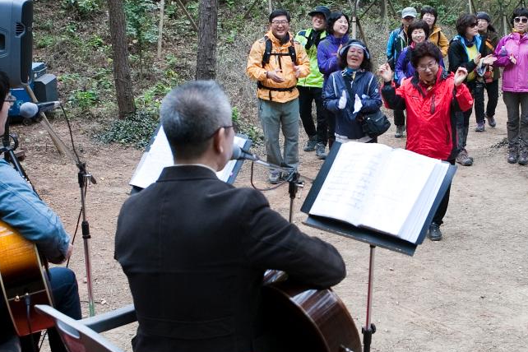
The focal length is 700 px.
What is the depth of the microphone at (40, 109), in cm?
371.5
